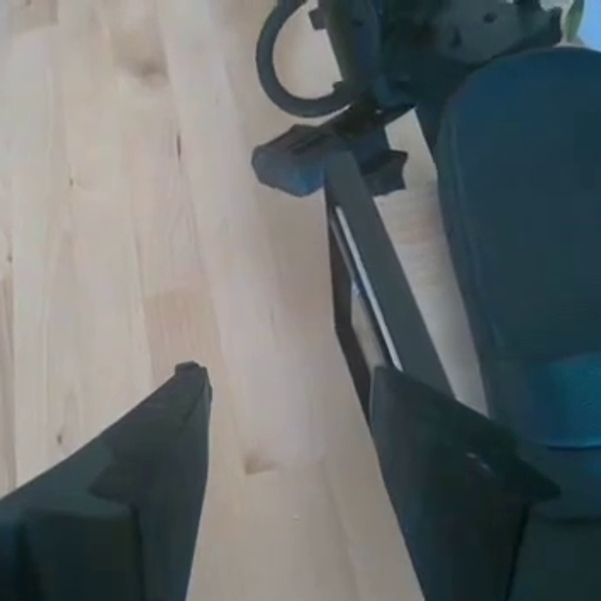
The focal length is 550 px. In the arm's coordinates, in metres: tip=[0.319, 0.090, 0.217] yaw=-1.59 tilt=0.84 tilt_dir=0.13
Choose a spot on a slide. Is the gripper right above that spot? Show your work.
Slide: pixel (588, 255)
Spot straight below the gripper: (327, 516)
Error right in the image ≈ 0.091 m
Error up in the image ≈ 0.060 m
Image right, in the arm's axes = (cos(yaw), sin(yaw)) = (cos(-1.59), sin(-1.59)) = (-0.019, -1.000)
Image up, in the arm's axes = (-sin(yaw), cos(yaw)) = (1.000, -0.019)
Move = error right · image right + error up · image up = 0.091 · (-0.019, -1.000) + 0.060 · (1.000, -0.019) = (0.058, -0.092) m
Target = tip + move = (0.319, 0.090) + (0.058, -0.092) = (0.377, -0.002) m
Length of the move = √(0.058² + (-0.092)²) = 0.109 m
Lined up (within 0.02 m)? 0.109 ≥ 0.02, so no
